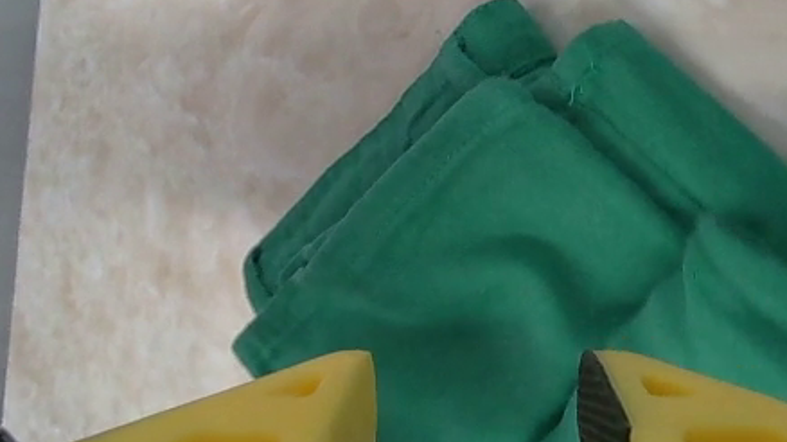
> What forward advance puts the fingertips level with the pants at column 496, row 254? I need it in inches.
5.8
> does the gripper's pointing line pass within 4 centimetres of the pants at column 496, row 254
Nope.
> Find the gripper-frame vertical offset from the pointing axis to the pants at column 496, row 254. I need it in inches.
3.5 down
